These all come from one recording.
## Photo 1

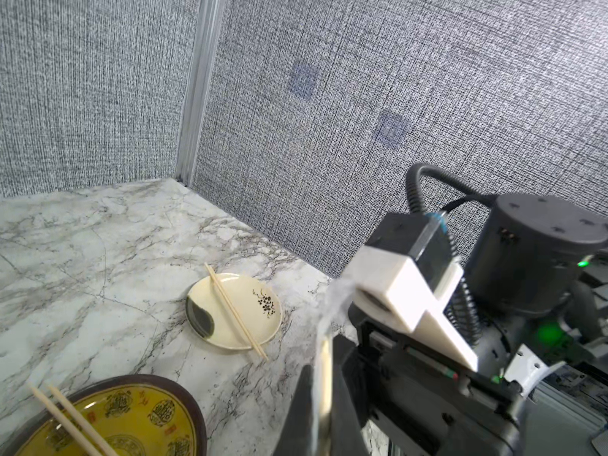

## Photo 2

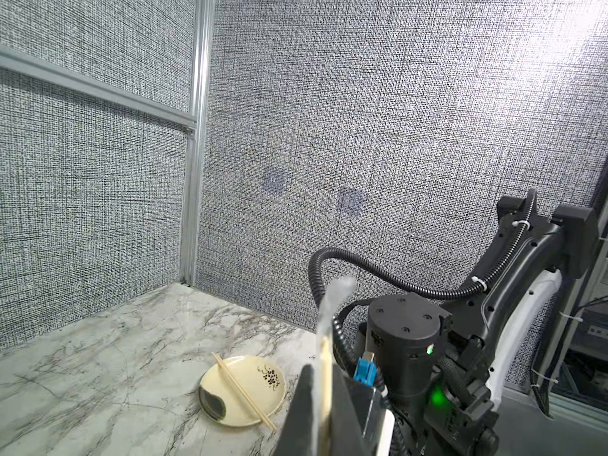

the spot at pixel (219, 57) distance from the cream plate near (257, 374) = 784 mm
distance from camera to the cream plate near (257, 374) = 495 mm
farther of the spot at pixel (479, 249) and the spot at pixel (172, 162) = the spot at pixel (172, 162)
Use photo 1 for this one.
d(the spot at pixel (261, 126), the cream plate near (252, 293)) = 402 mm
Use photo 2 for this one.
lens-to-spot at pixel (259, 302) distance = 795 mm
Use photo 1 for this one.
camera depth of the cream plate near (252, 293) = 464 mm
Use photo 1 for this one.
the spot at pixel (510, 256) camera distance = 141 mm
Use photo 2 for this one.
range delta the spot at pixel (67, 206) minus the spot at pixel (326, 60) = -98 mm
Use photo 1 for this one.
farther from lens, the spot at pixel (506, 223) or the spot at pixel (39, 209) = the spot at pixel (39, 209)
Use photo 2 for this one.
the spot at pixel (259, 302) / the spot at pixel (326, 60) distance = 662 mm
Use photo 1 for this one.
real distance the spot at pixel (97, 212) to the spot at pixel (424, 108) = 657 mm
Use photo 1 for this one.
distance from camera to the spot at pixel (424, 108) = 512 mm
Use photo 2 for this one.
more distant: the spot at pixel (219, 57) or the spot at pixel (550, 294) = the spot at pixel (219, 57)
